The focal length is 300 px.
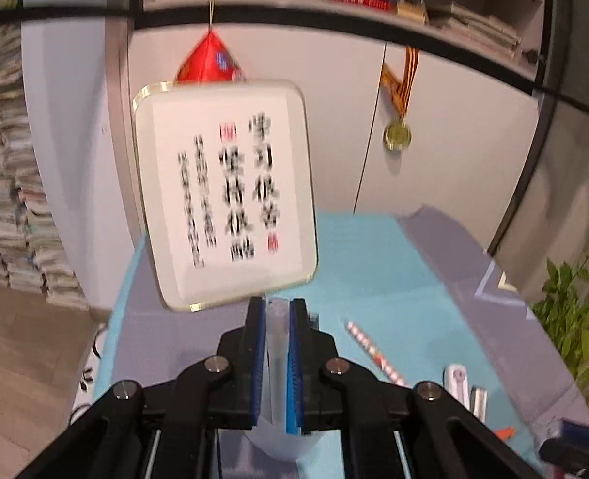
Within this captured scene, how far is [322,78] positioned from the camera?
1.724 feet

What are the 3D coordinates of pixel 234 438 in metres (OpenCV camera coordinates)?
(-0.049, 0.169, 0.208)

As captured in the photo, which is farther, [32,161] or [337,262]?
[32,161]

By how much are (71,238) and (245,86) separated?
0.637 m

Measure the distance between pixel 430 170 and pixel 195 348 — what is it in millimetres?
656

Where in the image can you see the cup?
(280, 445)

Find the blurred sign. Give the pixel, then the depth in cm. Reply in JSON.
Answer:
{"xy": [226, 201], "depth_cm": 30.7}

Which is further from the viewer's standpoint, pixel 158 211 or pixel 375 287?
pixel 375 287

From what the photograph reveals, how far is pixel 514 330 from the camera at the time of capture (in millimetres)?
323

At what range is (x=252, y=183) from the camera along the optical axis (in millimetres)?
315

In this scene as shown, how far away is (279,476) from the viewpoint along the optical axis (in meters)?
0.184

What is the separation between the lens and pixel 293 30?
0.462 meters

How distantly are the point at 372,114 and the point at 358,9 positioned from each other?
9.08 inches

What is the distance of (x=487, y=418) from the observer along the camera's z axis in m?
0.223

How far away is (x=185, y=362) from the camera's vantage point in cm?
25.8

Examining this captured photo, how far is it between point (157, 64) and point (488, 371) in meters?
0.731

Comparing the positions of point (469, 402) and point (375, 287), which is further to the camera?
point (375, 287)

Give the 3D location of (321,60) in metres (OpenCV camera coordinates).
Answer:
(0.056, -0.347, 0.503)

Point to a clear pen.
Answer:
(278, 352)

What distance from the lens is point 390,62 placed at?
20.14 inches
